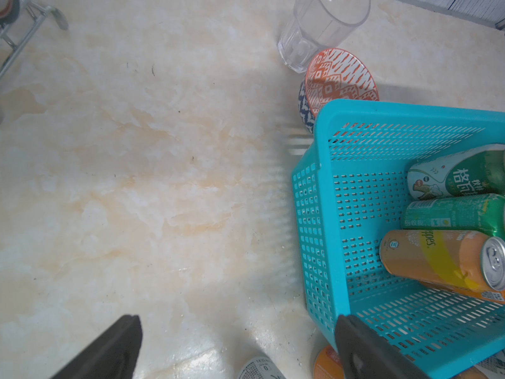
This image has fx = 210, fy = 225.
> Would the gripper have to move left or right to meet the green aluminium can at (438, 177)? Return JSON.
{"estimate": "right"}
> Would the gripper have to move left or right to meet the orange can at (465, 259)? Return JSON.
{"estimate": "right"}
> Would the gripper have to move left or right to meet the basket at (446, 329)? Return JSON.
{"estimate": "right"}
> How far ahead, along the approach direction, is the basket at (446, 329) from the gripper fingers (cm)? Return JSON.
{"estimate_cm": 9.8}
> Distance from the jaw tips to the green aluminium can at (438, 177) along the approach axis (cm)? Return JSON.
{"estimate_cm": 22.3}
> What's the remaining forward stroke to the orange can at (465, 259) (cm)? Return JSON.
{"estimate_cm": 11.0}
